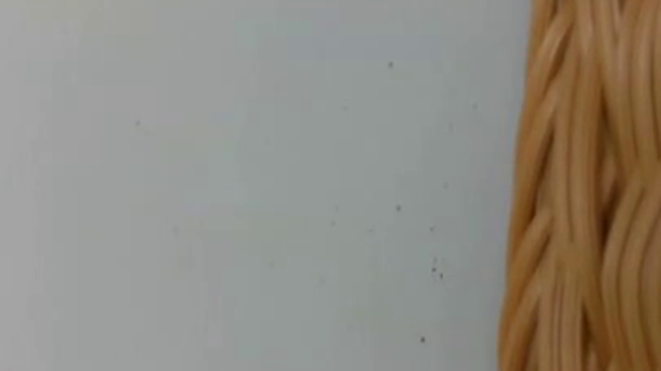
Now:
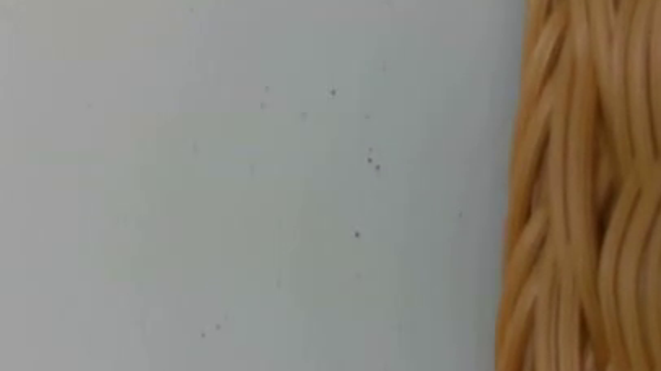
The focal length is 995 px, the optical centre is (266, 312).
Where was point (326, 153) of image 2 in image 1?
[392, 264]
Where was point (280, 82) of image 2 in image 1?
[349, 199]
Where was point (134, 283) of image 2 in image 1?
out of view
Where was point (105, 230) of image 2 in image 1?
[187, 340]
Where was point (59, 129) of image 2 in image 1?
[148, 249]
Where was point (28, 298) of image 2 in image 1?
out of view
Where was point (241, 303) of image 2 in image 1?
out of view
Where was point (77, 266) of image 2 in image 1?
out of view
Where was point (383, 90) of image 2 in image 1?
[446, 204]
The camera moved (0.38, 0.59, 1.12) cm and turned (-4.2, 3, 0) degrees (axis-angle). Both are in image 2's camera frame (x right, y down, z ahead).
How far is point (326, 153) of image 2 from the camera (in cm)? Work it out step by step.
Match in image 1: (392, 264)
Lens distortion: small
Corrected for the turn = (392, 264) rotated by (4.2, -3, 0) degrees = (340, 191)
Disparity in y = 191 − 153 = 38 px
Pixels from centre = 191 − 312 = -121 px
Depth = (focal length × move down − pixels from centre × move ahead) / disparity = (995 × 0.59 − (-121) × 1.12) / 38 = (587.05 − (-135.52)) / 38 = 722.57 / 38 = 19.0 cm
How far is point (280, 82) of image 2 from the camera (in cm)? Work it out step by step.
Match in image 1: (349, 199)
Lens distortion: small
Corrected for the turn = (349, 199) rotated by (4.2, -3, 0) degrees = (297, 125)
Disparity in y = 125 − 82 = 43 px
Pixels from centre = 125 − 312 = -187 px
Depth = (focal length × move down − pixels from centre × move ahead) / disparity = (995 × 0.59 − (-187) × 1.12) / 43 = (587.05 − (-209.44)) / 43 = 796.49 / 43 = 18.5 cm
